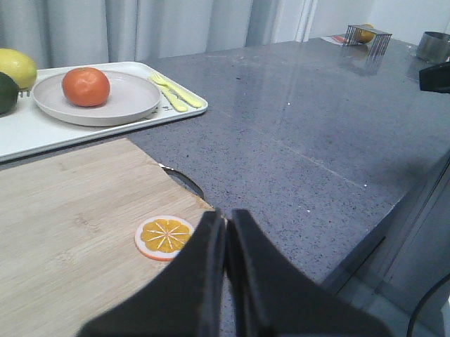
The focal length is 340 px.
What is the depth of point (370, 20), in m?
1.524
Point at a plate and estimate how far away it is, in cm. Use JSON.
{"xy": [135, 96], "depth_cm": 63.5}
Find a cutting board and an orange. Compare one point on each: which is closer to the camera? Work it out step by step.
Cutting board: at (74, 207), depth ≈ 35.3 cm
Orange: at (86, 87), depth ≈ 53.2 cm
Comparison: 35.3 < 53.2
Closer to the camera: cutting board
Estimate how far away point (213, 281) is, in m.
0.081
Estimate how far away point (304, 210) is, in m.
0.428
